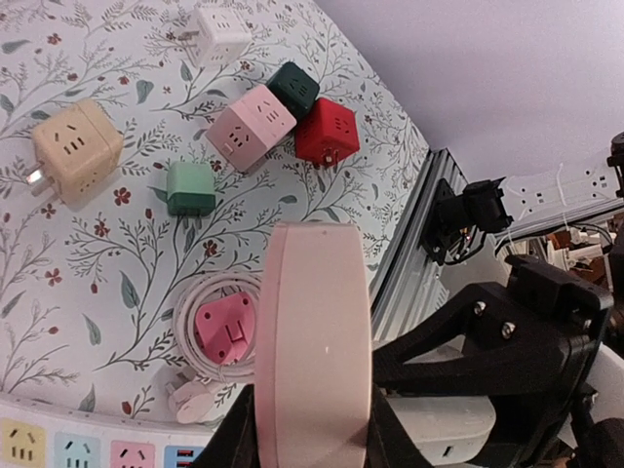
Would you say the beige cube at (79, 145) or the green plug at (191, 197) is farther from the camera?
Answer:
the green plug
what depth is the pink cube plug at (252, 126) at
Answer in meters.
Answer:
0.300 meters
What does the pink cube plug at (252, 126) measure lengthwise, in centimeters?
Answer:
8.1 centimeters
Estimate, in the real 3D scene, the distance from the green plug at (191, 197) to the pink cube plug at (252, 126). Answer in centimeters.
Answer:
8.7 centimeters
